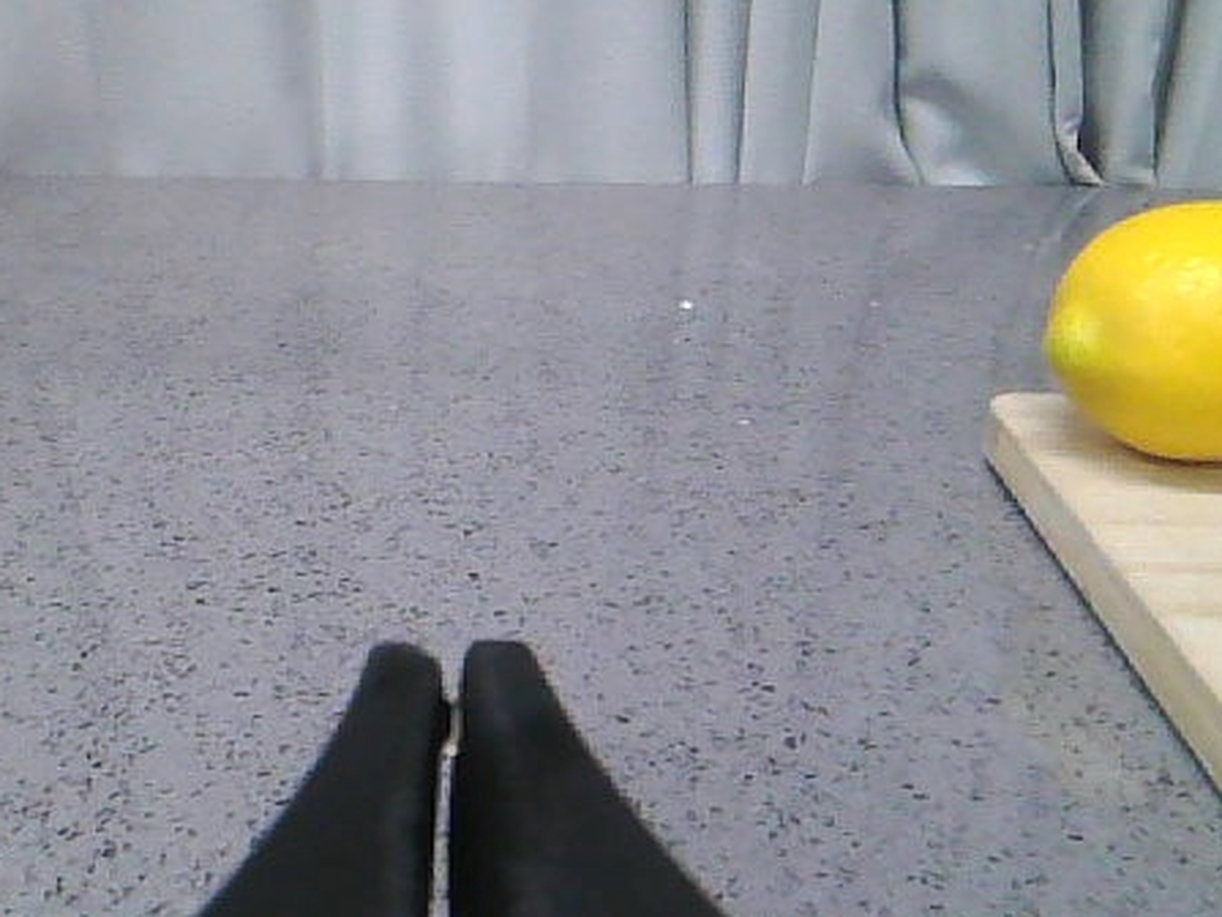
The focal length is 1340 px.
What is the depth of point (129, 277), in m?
0.551
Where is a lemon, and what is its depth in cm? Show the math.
Pixel: (1187, 315)
Endpoints: (1183, 203), (1183, 459)
Size in pixels = 459 - 203 = 256 px
True size ≈ 6.4 cm
Distance = focal length × true size / size in pixels = 1340 × 6.4 / 256 = 33.5 cm
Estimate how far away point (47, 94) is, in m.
0.698
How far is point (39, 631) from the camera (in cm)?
30.7
